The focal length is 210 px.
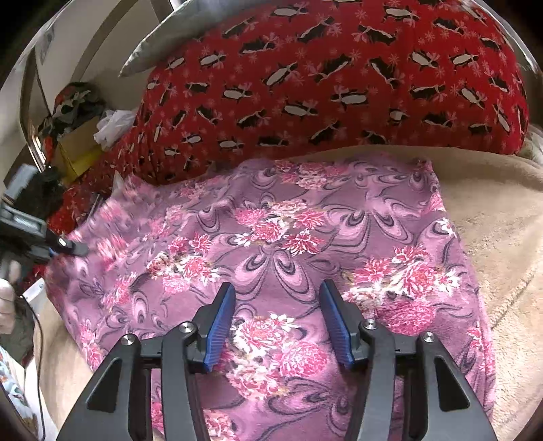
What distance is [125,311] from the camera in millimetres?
131

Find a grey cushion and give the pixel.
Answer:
(170, 44)

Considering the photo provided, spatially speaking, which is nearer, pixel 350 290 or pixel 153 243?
pixel 350 290

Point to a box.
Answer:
(75,136)

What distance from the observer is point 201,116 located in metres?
0.316

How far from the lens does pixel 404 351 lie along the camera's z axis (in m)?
0.060

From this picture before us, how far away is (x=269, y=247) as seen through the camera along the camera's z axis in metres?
0.141

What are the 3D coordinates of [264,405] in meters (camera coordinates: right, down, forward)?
(-0.005, 0.079, 0.071)

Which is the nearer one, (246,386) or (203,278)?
(246,386)

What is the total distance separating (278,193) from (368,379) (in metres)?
0.160

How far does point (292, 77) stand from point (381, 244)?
10.01 inches

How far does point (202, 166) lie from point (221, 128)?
0.325 ft

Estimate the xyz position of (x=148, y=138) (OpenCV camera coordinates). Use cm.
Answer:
(-29.5, -21.7, 38.6)

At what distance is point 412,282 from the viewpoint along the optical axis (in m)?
0.088

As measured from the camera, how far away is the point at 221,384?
8.1 cm

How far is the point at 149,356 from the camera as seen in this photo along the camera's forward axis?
0.196ft

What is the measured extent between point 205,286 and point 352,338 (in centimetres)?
9.6

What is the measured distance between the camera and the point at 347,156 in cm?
19.9

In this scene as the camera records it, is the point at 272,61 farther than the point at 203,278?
Yes

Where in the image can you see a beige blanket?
(502, 231)
